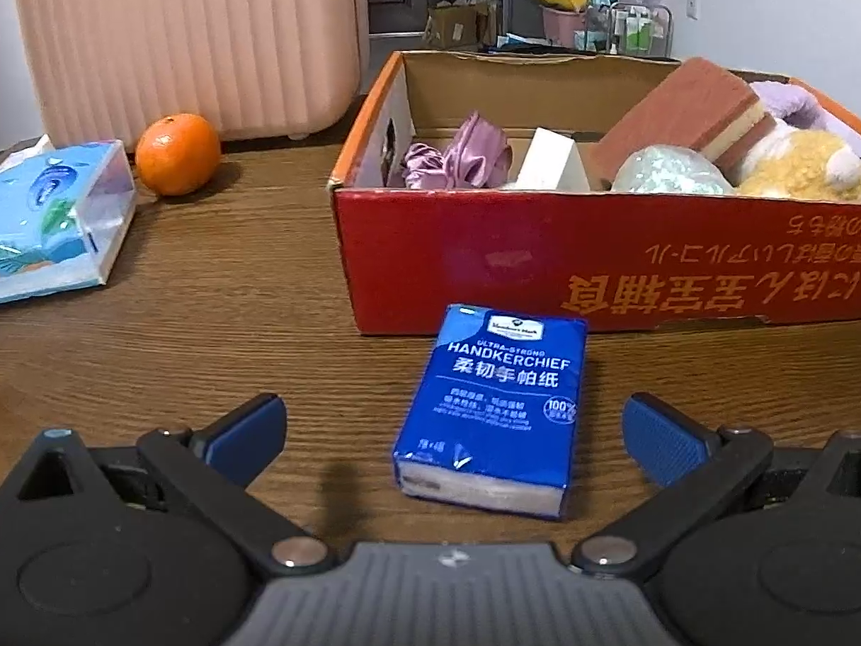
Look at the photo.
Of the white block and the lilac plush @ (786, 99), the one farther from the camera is the lilac plush.
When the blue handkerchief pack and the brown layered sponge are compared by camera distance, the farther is the brown layered sponge.
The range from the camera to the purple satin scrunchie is 25.0 centimetres.
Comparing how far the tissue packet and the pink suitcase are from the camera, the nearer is the tissue packet.
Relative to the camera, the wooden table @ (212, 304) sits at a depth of 24.3 centimetres.
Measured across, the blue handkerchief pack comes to 5.1 centimetres.
